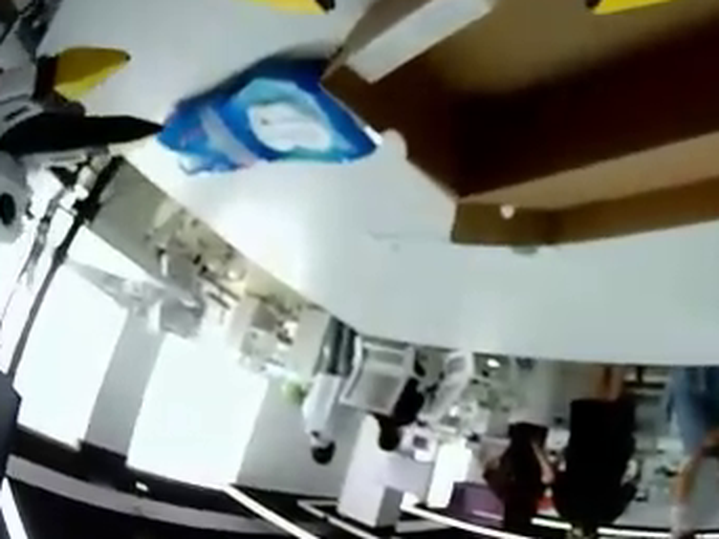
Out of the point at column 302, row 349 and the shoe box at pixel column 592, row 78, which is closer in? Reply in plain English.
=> the shoe box at pixel column 592, row 78
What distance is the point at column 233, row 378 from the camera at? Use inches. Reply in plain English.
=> About 216.1 in.
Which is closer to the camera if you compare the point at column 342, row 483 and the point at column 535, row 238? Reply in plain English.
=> The point at column 535, row 238 is nearer.
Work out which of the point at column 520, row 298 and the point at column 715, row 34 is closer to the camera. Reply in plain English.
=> The point at column 715, row 34 is closer to the camera.
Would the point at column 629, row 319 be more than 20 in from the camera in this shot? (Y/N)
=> Y
